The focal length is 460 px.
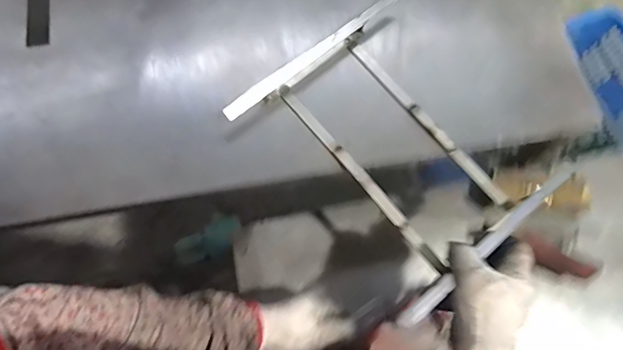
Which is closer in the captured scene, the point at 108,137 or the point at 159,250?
the point at 108,137

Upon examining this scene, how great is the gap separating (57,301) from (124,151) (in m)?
0.180

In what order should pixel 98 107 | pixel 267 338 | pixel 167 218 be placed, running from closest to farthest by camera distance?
pixel 267 338, pixel 98 107, pixel 167 218

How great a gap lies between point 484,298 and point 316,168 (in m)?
0.202

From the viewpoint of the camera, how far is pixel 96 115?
0.510 metres

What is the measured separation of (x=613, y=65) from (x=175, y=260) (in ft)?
4.353

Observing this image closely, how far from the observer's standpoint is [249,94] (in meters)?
0.482

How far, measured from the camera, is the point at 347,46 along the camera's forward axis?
1.745 feet

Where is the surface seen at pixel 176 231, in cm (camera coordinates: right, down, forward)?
(-36.5, 15.1, 126.7)

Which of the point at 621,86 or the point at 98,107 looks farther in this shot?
the point at 621,86

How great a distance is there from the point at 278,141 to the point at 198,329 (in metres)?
0.202

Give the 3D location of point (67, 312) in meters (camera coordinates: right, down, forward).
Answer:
(-0.185, 0.104, 0.358)

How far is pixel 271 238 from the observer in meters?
0.603

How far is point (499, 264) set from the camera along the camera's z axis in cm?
42.7

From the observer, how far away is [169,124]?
0.502 metres

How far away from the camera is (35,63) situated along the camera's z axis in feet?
1.716

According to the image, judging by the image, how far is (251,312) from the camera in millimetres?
462

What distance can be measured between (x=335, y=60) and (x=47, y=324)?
0.377m

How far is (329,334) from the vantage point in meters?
0.499

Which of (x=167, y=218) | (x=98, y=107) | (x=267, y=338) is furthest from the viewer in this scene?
(x=167, y=218)

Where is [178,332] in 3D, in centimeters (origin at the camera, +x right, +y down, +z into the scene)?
(-11.7, 13.9, 41.7)

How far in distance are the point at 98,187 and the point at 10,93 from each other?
0.512ft
